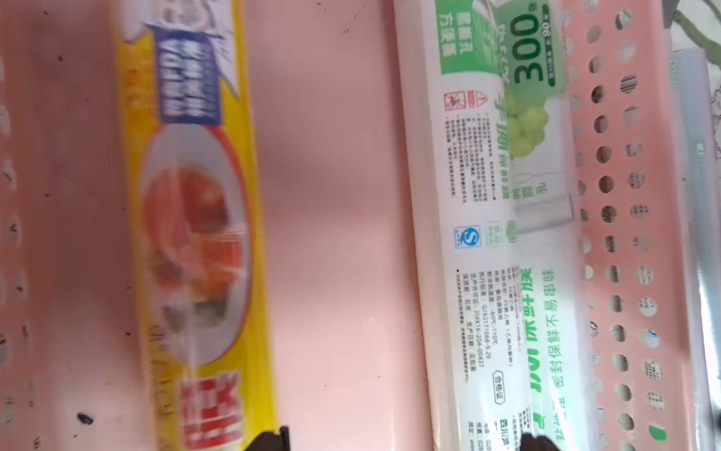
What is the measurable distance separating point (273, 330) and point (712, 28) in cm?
45.1

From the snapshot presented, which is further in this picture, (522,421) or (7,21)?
(522,421)

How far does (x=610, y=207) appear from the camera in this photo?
19.5cm

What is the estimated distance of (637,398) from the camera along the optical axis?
18.2cm

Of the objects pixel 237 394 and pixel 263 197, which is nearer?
pixel 237 394

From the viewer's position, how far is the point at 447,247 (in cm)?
16.6

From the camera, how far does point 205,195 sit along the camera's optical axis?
124 millimetres

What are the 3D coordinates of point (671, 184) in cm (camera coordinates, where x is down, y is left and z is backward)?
(-1.8, -14.5, -16.6)

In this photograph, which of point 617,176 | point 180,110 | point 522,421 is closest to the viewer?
point 180,110

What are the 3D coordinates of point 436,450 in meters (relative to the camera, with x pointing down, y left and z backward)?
(0.100, -0.037, -0.181)

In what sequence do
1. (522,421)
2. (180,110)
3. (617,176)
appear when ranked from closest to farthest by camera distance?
(180,110)
(522,421)
(617,176)

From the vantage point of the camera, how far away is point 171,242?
0.398 feet

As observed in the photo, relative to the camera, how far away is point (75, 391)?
14.5 cm

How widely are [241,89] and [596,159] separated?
0.573ft

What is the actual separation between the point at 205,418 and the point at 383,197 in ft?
0.375

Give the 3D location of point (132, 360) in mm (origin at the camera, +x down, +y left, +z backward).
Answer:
(46, 81, -152)

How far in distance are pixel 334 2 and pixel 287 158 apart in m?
0.075

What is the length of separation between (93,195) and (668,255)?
239 mm

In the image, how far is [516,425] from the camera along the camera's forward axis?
0.161m

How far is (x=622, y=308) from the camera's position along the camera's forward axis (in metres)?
0.191

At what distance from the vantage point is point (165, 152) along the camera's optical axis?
122mm

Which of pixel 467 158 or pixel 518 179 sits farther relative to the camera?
pixel 518 179

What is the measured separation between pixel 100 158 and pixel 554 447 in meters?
0.166
